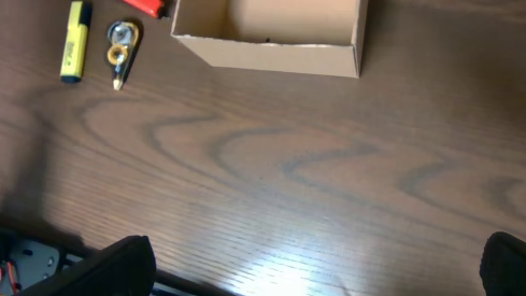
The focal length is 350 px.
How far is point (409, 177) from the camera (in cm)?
39.3
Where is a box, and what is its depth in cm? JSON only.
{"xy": [270, 13], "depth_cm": 45.1}
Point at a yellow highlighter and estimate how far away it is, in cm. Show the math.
Pixel: (82, 10)
Edge pixels: (69, 82), (82, 1)
Size in pixels = √((82 - 69)² + (82 - 1)²) = 82 px
Actual size ≈ 11.6 cm
Distance from the camera = focal length × actual size / size in pixels = 350 × 11.6 / 82 = 49.5 cm
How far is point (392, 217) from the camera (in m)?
0.39
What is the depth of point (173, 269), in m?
0.42
